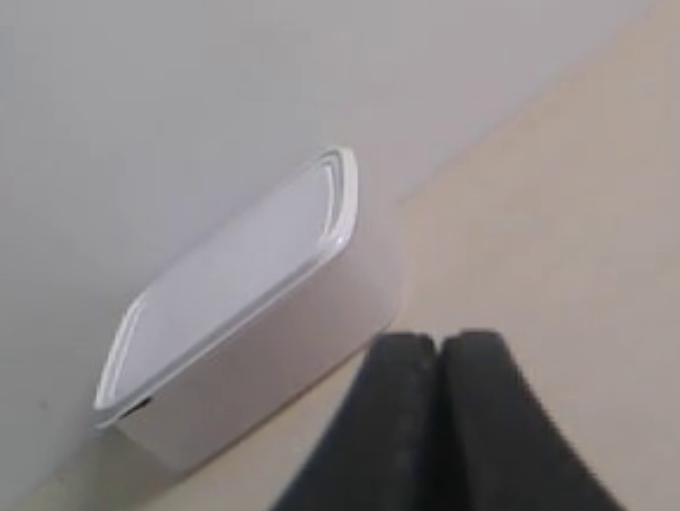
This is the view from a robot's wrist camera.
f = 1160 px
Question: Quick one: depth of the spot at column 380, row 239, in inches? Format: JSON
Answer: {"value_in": 25.2}

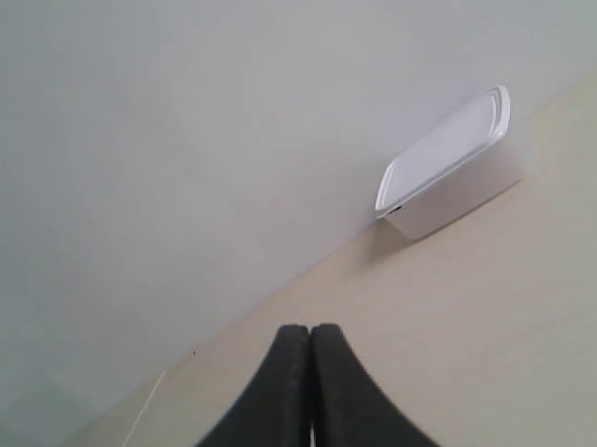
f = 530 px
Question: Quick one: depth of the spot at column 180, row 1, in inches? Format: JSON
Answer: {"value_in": 26.1}

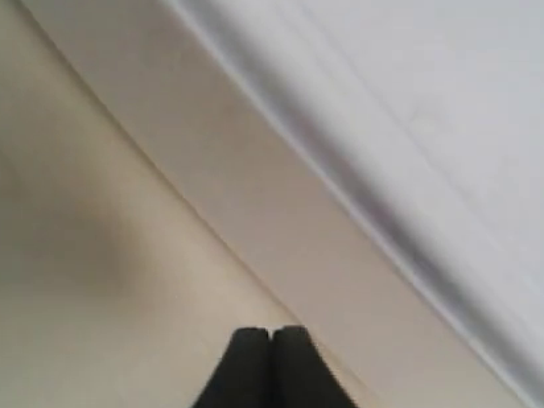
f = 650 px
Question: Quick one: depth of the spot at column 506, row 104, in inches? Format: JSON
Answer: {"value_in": 4.6}

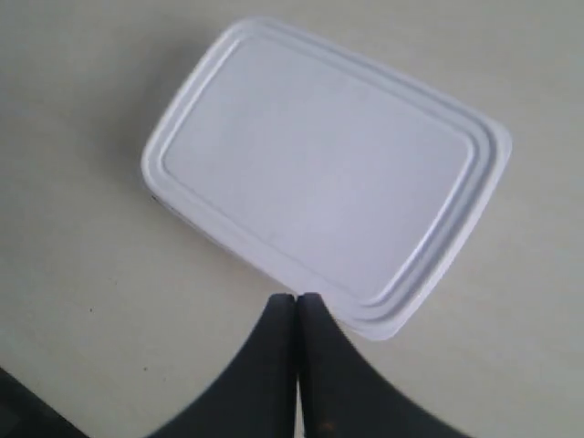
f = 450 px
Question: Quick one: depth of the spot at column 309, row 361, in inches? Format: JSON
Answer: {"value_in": 3.3}

